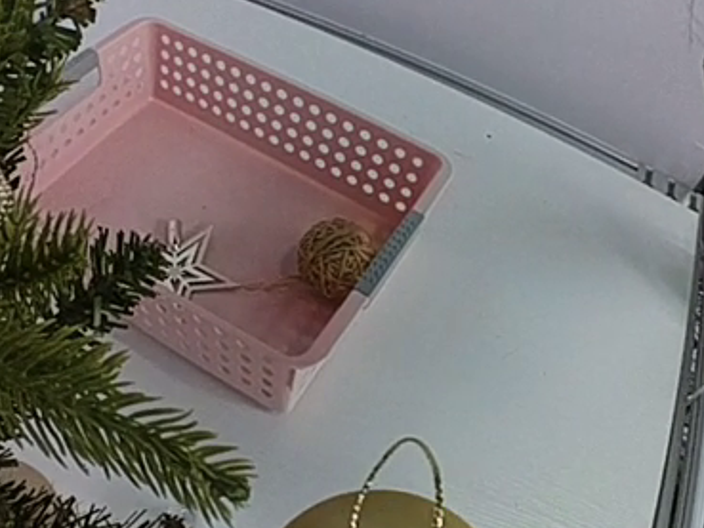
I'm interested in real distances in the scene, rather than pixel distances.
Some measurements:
For the log: distance between the point at [449, 324] and the point at [519, 334]?
0.056 m

Give me the depth of the point at [649, 319].
0.511 m

Estimate how far the point at [636, 315] lies from the point at [340, 372] in the physical scene.
0.259 m

